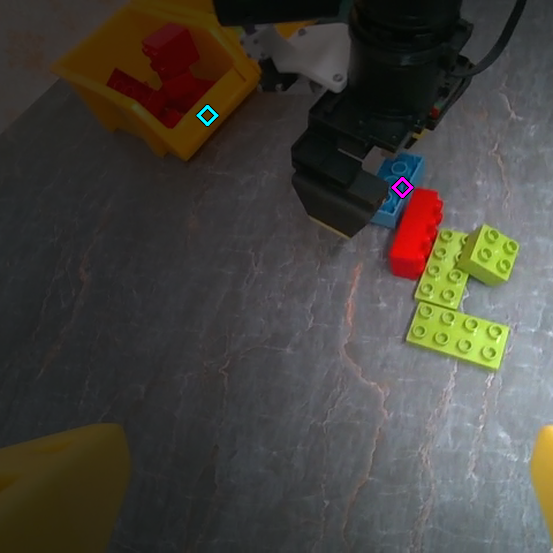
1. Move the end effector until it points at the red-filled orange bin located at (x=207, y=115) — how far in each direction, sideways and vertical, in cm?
Roughly 11.9cm left and 2.2cm up.
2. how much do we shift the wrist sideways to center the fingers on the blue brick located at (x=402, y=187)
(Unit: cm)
Something like 6.1cm right.
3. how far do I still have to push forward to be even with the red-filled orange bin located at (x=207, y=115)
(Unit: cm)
Roughly 39.3cm ahead of the tips.
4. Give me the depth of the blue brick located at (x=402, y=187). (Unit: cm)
Maybe 37.9cm.
